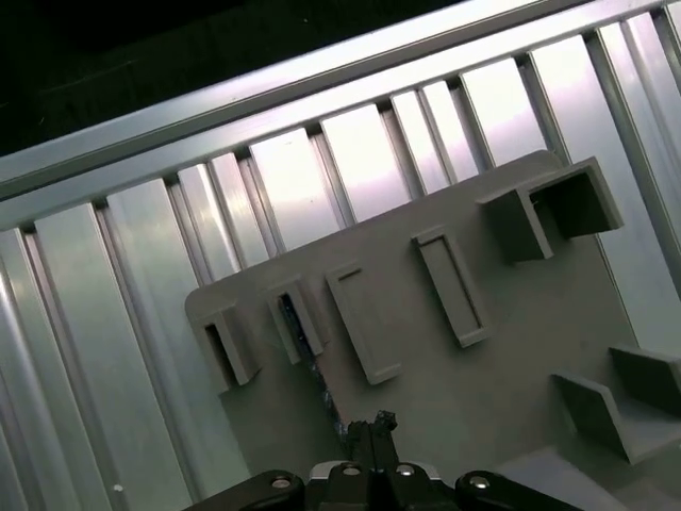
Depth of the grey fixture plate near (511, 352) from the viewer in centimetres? About 21.3 cm.
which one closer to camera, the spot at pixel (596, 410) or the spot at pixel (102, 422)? The spot at pixel (596, 410).
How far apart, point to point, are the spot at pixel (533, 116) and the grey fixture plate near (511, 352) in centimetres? About 12.5 cm.
